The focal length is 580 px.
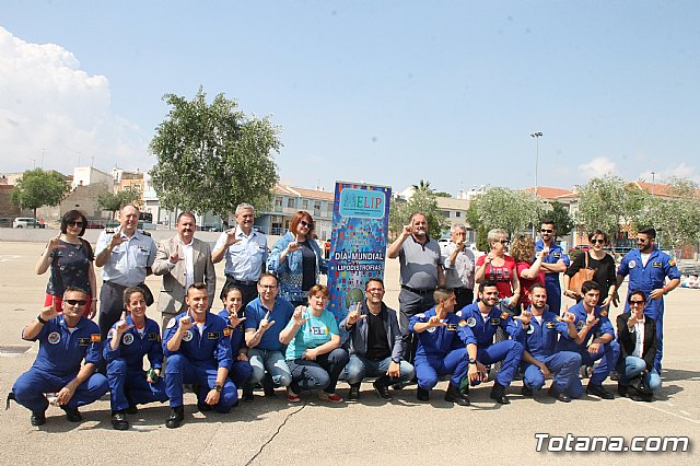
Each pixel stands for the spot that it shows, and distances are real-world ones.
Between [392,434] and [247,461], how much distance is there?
1.23 meters

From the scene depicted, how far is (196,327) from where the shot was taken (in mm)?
5125

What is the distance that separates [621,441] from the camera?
4.73 metres

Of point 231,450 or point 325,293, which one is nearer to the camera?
point 231,450

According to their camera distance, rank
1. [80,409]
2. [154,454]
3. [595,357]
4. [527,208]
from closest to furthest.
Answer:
1. [154,454]
2. [80,409]
3. [595,357]
4. [527,208]

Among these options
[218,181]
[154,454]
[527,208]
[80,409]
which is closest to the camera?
[154,454]

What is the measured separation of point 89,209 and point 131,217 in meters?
77.8

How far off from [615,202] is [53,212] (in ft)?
218

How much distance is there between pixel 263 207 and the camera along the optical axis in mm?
34375

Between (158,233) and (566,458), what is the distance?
4176cm

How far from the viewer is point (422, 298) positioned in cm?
646

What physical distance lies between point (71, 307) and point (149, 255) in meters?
1.25

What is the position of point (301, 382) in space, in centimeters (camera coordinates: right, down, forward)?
(-46, 141, 548)

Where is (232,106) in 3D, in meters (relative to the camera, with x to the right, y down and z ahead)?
(-5.89, -6.33, 29.00)

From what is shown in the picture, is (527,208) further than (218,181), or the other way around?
(527,208)

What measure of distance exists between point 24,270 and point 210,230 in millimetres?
29571

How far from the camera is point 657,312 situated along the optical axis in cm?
671

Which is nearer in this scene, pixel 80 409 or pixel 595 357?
pixel 80 409

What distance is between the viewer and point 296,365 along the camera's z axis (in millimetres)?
5527

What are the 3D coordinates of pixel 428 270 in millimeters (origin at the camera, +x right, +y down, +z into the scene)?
(872, 421, 6457)

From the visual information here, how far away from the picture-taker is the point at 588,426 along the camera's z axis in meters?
5.11

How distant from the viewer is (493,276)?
657 cm

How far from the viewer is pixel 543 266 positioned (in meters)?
6.72
